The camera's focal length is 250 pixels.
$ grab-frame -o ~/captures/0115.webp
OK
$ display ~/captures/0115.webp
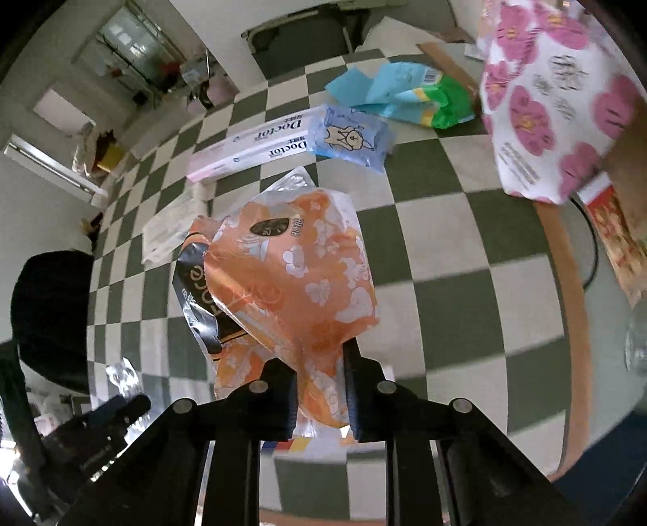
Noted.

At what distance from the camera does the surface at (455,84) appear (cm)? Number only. 20.8
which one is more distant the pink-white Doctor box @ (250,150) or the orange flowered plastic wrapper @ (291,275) pink-white Doctor box
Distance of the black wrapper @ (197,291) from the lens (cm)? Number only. 14.6
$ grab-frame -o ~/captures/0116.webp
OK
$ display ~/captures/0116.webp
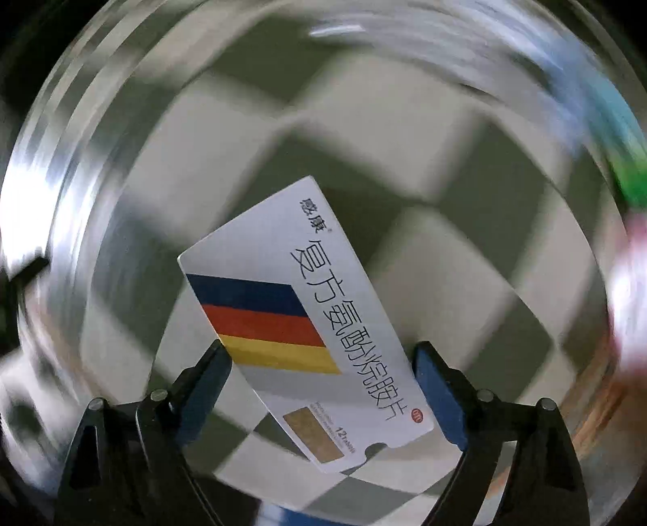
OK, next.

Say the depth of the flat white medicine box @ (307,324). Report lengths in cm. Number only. 10.3
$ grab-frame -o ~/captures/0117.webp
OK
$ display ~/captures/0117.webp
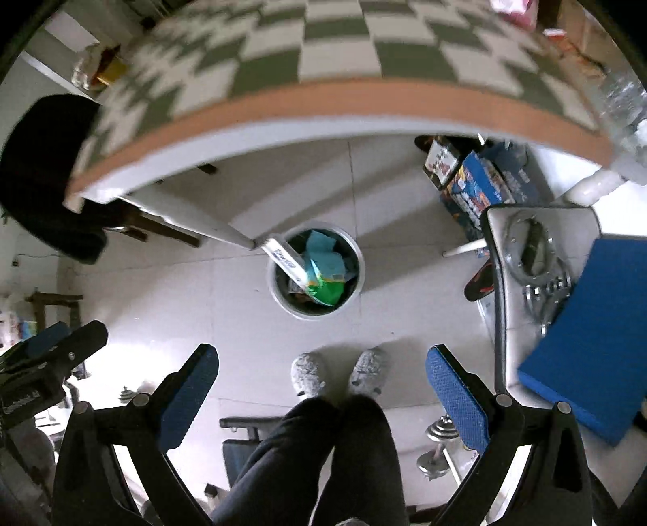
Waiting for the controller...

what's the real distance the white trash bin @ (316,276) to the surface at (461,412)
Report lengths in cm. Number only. 52.5
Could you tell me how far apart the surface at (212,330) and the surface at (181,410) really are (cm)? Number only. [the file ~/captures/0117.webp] 96.3
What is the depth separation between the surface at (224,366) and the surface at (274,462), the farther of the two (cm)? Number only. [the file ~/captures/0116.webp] 3.2
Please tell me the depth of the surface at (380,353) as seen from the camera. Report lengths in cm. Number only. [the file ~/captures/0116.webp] 10.5
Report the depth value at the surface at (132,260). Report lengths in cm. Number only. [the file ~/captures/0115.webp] 34.6
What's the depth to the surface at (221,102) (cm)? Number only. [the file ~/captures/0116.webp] 11.9
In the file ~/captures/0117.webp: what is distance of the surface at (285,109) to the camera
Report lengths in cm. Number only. 18.2
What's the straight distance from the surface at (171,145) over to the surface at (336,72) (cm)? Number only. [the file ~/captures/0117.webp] 17.4
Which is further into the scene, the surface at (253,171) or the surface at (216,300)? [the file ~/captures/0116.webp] surface at (253,171)
